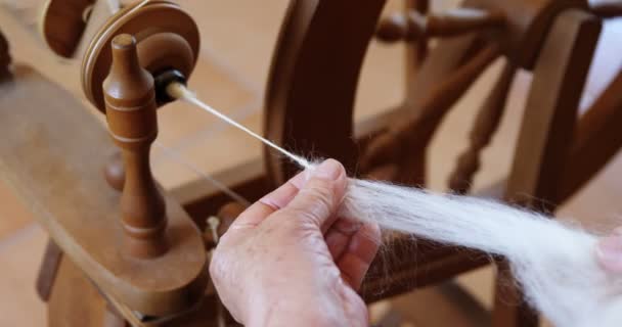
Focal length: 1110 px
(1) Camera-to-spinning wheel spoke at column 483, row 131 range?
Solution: 1.154m.
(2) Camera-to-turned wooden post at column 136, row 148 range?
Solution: 0.782m.
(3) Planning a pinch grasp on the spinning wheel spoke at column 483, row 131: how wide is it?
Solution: 0.022m.
